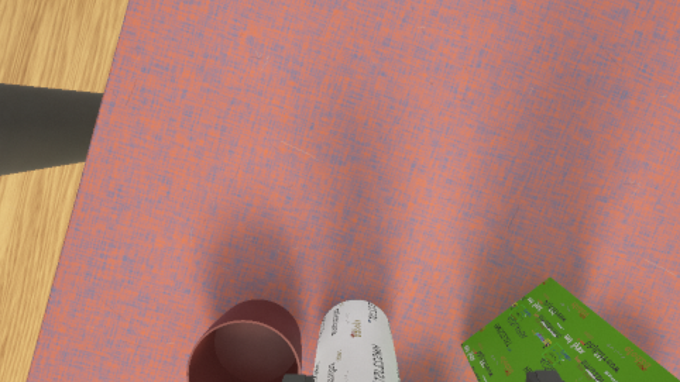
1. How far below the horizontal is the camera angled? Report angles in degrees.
81
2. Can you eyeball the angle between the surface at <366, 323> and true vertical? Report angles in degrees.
0
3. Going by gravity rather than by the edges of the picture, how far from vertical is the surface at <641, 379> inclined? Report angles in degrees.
0
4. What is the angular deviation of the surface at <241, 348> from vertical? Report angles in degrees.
90
